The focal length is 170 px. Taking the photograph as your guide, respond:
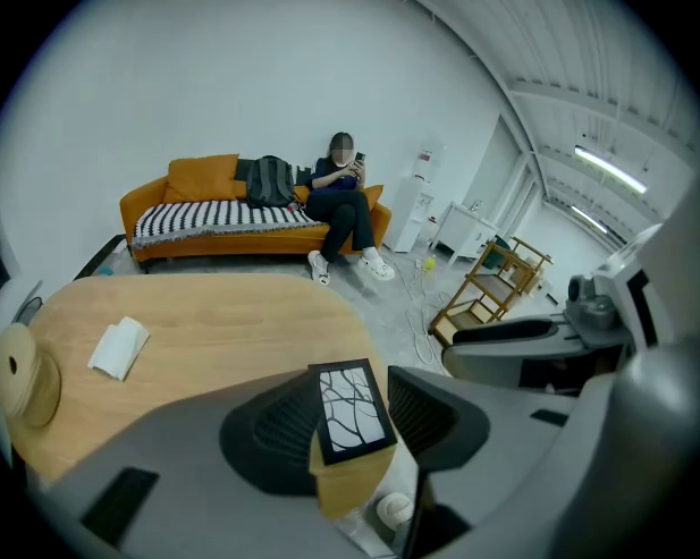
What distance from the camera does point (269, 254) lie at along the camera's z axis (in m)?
1.247

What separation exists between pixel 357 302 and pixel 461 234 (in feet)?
6.640

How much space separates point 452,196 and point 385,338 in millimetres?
2300

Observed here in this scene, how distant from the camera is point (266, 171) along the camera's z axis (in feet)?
3.472

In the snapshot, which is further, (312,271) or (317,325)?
(312,271)

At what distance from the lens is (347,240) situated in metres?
1.162

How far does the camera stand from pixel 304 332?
1.049 ft

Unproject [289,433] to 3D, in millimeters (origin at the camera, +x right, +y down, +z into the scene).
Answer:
(-28, 70, 59)

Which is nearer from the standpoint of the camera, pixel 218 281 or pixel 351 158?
pixel 218 281

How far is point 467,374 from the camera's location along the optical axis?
0.335 ft

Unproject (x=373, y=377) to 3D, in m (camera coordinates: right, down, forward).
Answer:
(0.042, 0.172, 0.273)

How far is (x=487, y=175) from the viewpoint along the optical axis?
2.070 meters

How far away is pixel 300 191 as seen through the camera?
123.1 centimetres

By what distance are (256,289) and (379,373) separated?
0.322 m

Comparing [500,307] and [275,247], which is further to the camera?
[275,247]

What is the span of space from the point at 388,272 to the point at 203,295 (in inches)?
33.27

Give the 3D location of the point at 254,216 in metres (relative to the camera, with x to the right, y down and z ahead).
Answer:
(-0.556, -0.374, 0.895)

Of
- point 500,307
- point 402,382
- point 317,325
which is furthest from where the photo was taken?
point 500,307

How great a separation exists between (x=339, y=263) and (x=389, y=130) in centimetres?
135.9

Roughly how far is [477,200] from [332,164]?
254.3cm

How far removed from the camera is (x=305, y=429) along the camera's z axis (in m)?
0.072

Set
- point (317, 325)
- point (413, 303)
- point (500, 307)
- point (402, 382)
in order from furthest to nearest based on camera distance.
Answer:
1. point (413, 303)
2. point (500, 307)
3. point (317, 325)
4. point (402, 382)

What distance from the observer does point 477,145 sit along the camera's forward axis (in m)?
1.662
